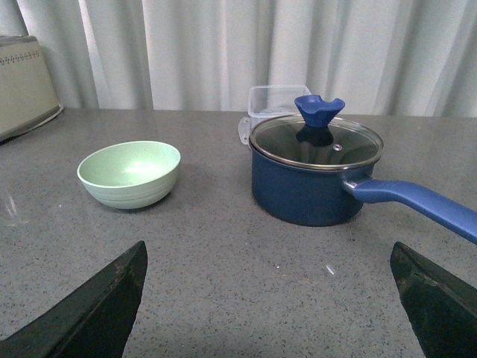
How far must the end effector move forward until its tips are level with the green bowl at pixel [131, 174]? Use inches.
=> about 12.8 inches
Which side would I find the green bowl on relative to my fingers, left or right?
=> left
